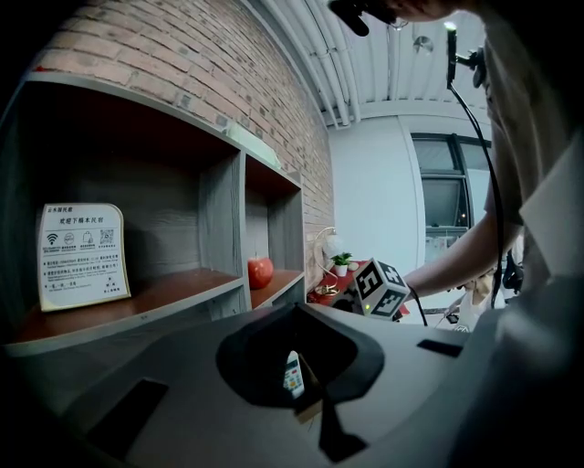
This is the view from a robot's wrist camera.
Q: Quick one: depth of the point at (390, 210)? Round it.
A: Estimated at 1.5 m.
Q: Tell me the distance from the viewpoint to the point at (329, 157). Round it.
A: It's 1.7 m away.
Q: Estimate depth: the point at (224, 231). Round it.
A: Estimated at 0.2 m.
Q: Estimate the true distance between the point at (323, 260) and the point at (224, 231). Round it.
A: My estimate is 1.1 m.
